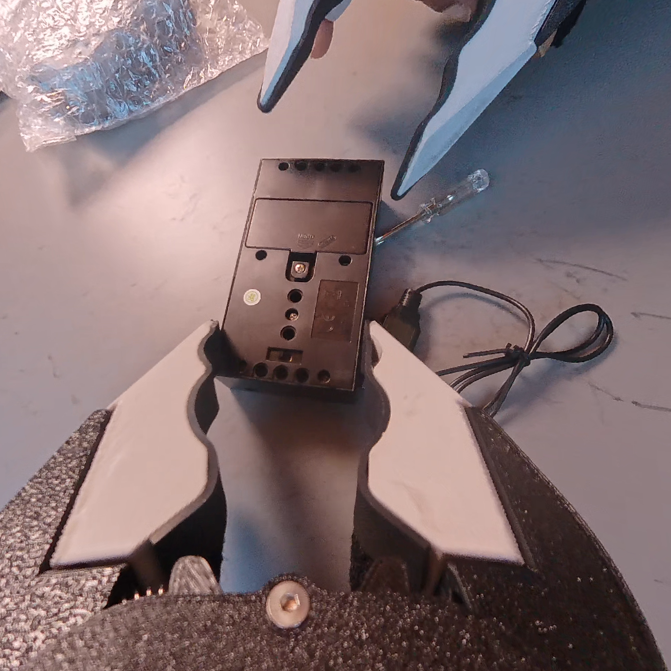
Any idea how far the surface at <94, 70> is from the surface at <437, 212>? I need it in millimeters. -> 194 millimeters.
What's the distance from my viewpoint to the surface at <156, 515>? I need it in millimeters. -> 63 millimeters.
Can you tell how far the surface at <437, 212> is from the camera? I need it in millimeters. -> 186 millimeters.
From the camera, how far is the surface at <261, 398>? I need it in millimeters. -> 161 millimeters.
Measure how far the surface at <156, 515> and the surface at <350, 472> are from each other. I need it in millimeters. -> 96 millimeters.
How much farther into the scene does the surface at <94, 70> lie than the surface at <350, 472>? I need it in millimeters. -> 53 millimeters.
Camera distance of the surface at <132, 170>? I need it in millimeters. -> 215 millimeters.
Guess how far the surface at <204, 396> is from the lens. I need it in millimeters. -> 99 millimeters.
